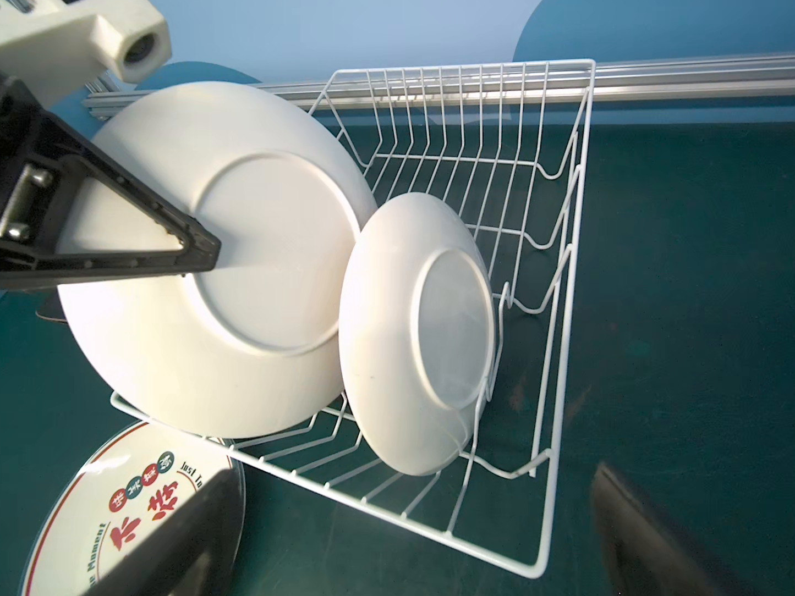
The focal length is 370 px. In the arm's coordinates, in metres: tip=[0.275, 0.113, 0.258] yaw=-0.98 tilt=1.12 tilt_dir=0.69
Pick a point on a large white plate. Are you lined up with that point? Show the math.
Large white plate: pixel (231, 291)
Spot straight below the gripper: (470, 541)
Gap right in the image: about -0.100 m
Gap up in the image: about 0.093 m
Image right, in the arm's axes = (cos(yaw), sin(yaw)) = (cos(-0.98), sin(-0.98)) = (0.557, -0.830)
Image up, in the arm's axes = (-sin(yaw), cos(yaw)) = (0.830, 0.557)
Move = gap right * image right + gap up * image up = -0.100 * (0.557, -0.830) + 0.093 * (0.830, 0.557) = (0.021, 0.135) m
Goal = tip + move = (0.275, 0.113) + (0.021, 0.135) = (0.296, 0.248) m
Distance to move = sqrt(0.021^2 + 0.135^2) = 0.137 m
Lined up (within 0.02 m)? 0.137 >= 0.02, so no
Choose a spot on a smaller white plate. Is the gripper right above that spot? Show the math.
Smaller white plate: pixel (414, 337)
Spot straight below the gripper: (470, 541)
Gap right in the image: about -0.016 m
Gap up in the image: about 0.098 m
Image right, in the arm's axes = (cos(yaw), sin(yaw)) = (cos(-0.98), sin(-0.98)) = (0.557, -0.830)
Image up, in the arm's axes = (-sin(yaw), cos(yaw)) = (0.830, 0.557)
Move = gap right * image right + gap up * image up = -0.016 * (0.557, -0.830) + 0.098 * (0.830, 0.557) = (0.072, 0.068) m
Goal = tip + move = (0.275, 0.113) + (0.072, 0.068) = (0.347, 0.181) m
Distance to move = sqrt(0.072^2 + 0.068^2) = 0.099 m
Lined up (within 0.02 m)? 0.099 >= 0.02, so no
